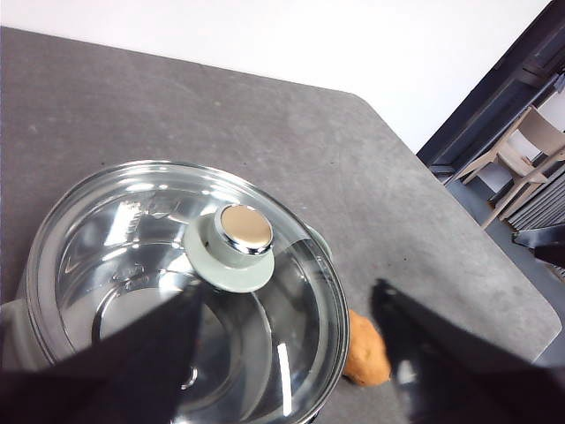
<question>what's the real distance the surface at (244, 289) to the pot near (13, 339)
Options: 0.27 metres | 0.14 metres | 0.07 metres | 0.51 metres</question>
<answer>0.14 metres</answer>
<question>How far back from the lens is the surface at (388, 170)?
Options: 2.72 metres | 4.72 metres | 0.91 metres | 1.57 metres</question>
<answer>0.91 metres</answer>
<question>distance from camera to the pot near (13, 339)?
Options: 0.70 metres | 0.41 metres | 1.18 metres | 0.24 metres</question>
<answer>0.24 metres</answer>
<question>Of the surface at (378, 67) and the surface at (462, 77), is the latter farther from the camera?
Options: No | Yes</question>
<answer>Yes</answer>
<question>How far does the surface at (244, 289) lie from the point of view of this shot?
Options: 0.27 metres | 0.44 metres | 0.16 metres</question>
<answer>0.27 metres</answer>
